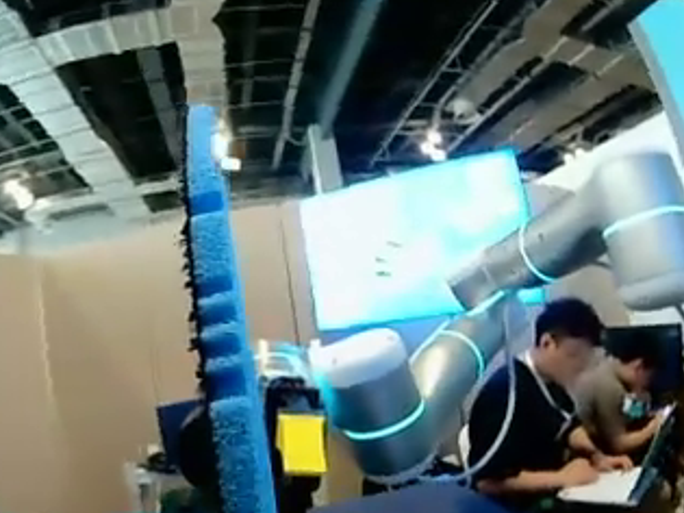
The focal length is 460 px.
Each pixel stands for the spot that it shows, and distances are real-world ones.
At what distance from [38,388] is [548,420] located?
261.3 centimetres

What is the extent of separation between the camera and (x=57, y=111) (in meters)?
4.64

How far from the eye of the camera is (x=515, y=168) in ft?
5.92

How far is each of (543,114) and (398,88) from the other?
243.3 centimetres

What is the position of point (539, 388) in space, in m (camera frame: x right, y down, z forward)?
(0.657, 0.391, 1.361)

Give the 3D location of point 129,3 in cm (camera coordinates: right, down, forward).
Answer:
(-195.7, -270.3, 379.6)

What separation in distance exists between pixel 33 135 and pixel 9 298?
4428 mm

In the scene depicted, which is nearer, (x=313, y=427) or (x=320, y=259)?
(x=313, y=427)

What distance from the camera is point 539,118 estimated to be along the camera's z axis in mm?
6857

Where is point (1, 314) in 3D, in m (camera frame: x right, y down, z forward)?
(-1.919, 0.230, 2.078)

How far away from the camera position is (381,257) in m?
2.06

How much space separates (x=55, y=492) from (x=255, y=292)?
5.639ft

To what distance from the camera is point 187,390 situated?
2264 millimetres

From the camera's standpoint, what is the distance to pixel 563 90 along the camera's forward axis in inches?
253.73

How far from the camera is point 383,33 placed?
5.50 meters

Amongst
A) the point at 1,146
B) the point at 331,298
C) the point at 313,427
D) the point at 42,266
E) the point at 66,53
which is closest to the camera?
the point at 313,427

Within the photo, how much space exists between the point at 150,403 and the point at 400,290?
4.779 feet

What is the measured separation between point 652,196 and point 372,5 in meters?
5.07

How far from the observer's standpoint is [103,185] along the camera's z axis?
21.033 feet

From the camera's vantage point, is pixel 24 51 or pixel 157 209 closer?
pixel 24 51

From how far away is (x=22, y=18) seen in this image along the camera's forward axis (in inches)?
126.95

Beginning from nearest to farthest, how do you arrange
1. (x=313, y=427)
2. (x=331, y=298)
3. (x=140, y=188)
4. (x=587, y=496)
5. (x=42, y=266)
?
1. (x=313, y=427)
2. (x=587, y=496)
3. (x=331, y=298)
4. (x=42, y=266)
5. (x=140, y=188)

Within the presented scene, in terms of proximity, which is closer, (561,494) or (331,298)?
(561,494)
